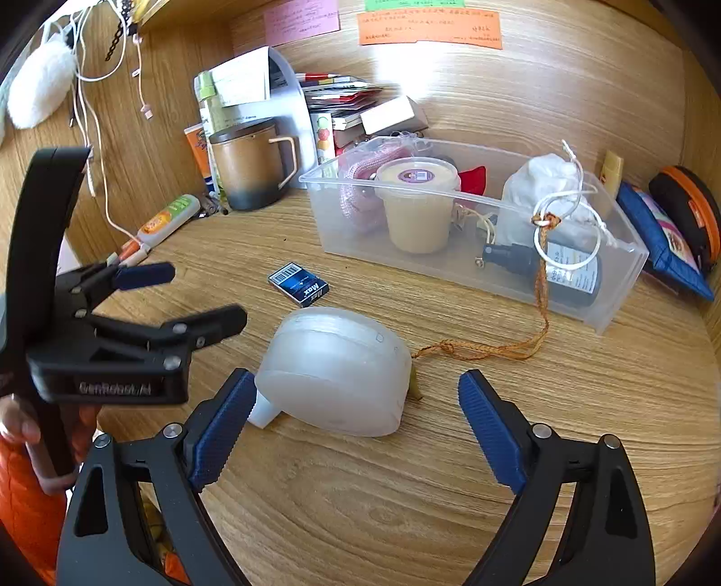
<question>At what distance from the camera does point 474,123 appear?</question>
<answer>31.5 cm</answer>
<question>Under 40 cm from the camera, point 181,244? Answer yes or no.</question>
<answer>Yes</answer>
<question>does point 481,521 sit closer to the lens than point 567,297 does
Answer yes or no.</question>
<answer>Yes</answer>
